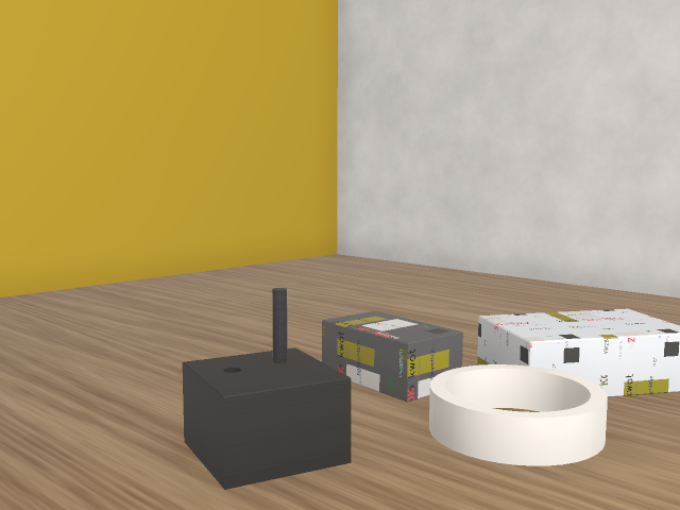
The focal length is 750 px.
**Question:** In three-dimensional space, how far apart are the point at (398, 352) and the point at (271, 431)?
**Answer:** 5.2 in

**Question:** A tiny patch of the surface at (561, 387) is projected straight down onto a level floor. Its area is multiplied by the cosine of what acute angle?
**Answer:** 90°

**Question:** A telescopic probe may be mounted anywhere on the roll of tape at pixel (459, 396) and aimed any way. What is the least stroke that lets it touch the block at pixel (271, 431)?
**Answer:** 2.1 in

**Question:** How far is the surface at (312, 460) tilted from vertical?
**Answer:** 0°

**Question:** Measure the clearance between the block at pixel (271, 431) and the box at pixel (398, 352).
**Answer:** 2.8 in

